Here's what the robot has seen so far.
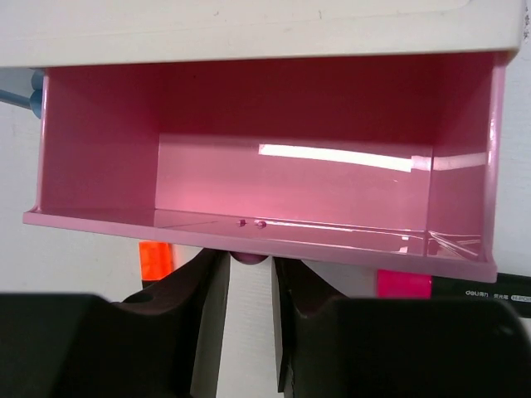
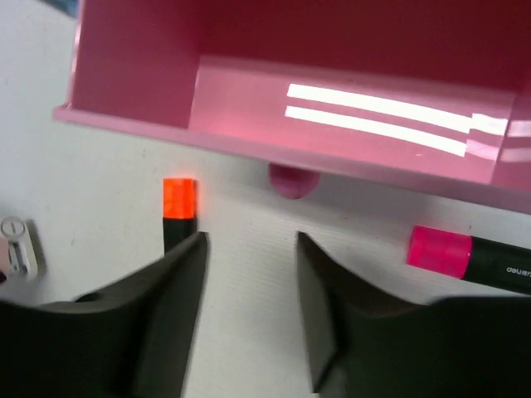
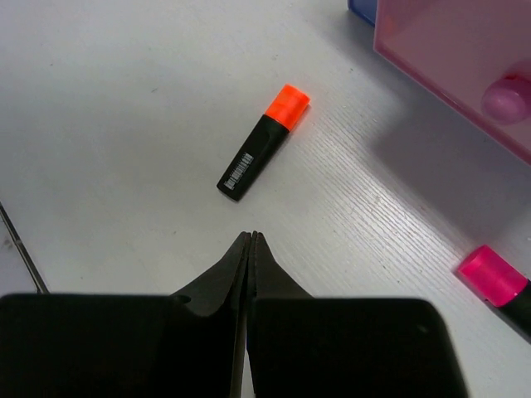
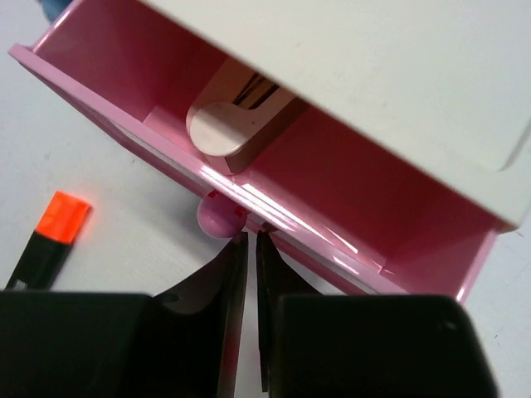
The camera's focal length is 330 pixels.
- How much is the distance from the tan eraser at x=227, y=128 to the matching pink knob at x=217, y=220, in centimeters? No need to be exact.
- 4 centimeters
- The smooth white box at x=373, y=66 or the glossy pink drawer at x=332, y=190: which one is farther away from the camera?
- The glossy pink drawer
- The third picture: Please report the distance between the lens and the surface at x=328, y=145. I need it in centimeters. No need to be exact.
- 27 centimeters
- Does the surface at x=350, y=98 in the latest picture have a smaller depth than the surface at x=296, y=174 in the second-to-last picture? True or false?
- True
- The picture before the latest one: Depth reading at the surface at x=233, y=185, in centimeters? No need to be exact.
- 27 centimeters
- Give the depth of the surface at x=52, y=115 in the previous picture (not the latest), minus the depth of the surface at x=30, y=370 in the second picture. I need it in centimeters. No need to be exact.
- 31 centimeters
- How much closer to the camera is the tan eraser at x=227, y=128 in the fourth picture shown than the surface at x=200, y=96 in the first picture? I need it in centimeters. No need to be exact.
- 4 centimeters
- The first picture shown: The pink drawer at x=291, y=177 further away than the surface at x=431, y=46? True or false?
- True
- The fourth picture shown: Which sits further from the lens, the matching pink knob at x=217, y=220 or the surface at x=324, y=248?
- The matching pink knob at x=217, y=220
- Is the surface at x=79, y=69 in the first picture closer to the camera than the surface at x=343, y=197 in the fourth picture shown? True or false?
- True
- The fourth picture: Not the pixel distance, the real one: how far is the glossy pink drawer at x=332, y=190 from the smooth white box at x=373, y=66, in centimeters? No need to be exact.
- 8 centimeters
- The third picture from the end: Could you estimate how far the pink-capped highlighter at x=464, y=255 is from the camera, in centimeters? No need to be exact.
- 19 centimeters
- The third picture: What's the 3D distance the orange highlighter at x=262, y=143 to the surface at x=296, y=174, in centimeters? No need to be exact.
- 4 centimeters
